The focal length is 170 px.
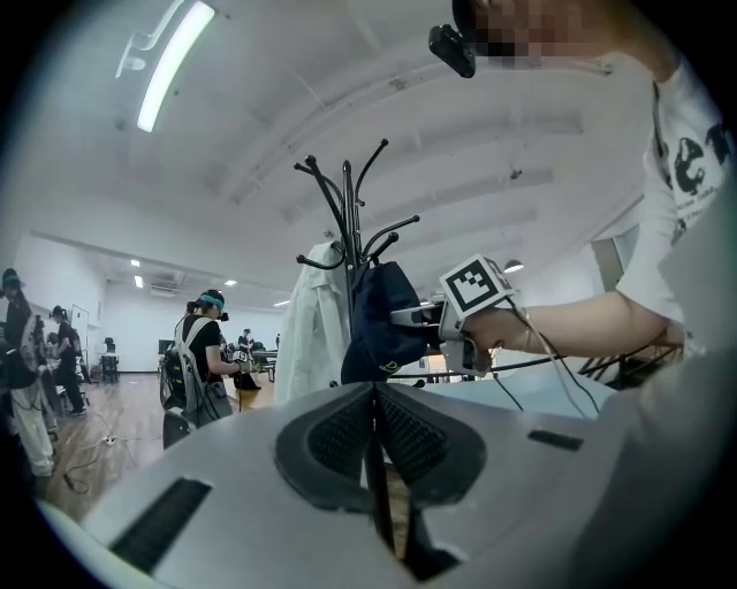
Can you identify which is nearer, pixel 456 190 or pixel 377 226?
pixel 456 190

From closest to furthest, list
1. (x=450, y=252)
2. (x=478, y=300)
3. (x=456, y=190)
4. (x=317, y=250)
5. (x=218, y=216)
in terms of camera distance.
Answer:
1. (x=478, y=300)
2. (x=317, y=250)
3. (x=218, y=216)
4. (x=456, y=190)
5. (x=450, y=252)

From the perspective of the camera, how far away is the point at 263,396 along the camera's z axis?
3.768 feet

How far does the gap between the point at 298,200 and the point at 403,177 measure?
1833 mm

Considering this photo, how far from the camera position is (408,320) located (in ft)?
0.94

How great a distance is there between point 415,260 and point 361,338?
196.89 inches

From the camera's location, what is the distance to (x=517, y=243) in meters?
4.01

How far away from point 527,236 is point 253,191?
6.28 meters

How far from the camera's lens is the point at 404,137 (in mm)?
1831

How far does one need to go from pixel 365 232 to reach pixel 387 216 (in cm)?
71.5

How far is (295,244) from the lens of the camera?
3729mm

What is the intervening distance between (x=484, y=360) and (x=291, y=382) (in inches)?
18.63

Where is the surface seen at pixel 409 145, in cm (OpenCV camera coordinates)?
(54.7, -208.1, 196.1)

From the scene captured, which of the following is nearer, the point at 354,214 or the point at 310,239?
the point at 354,214

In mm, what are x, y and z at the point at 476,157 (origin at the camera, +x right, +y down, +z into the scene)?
(1656, -2148, 2043)

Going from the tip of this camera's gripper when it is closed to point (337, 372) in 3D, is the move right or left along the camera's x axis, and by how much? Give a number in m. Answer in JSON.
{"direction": "left", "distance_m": 0.094}

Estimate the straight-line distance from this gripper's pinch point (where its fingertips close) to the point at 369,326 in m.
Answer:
0.19

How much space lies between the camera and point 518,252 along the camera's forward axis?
14.029ft

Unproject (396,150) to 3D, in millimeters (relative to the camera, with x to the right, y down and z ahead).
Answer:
(376, -2045, 2034)

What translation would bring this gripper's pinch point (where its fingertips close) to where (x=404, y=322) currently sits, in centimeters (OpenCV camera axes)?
(5.1, -0.4, 18.1)

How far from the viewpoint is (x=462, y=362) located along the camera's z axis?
25.7 centimetres

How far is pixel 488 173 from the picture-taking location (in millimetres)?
2307

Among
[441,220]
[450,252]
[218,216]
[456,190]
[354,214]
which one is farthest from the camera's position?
[450,252]

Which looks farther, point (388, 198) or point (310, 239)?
point (310, 239)

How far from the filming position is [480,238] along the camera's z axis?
157.47 inches

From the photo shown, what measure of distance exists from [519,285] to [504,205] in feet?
12.71

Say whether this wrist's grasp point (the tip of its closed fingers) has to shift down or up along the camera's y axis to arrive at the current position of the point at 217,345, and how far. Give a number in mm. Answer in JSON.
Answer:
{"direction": "down", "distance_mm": 267}
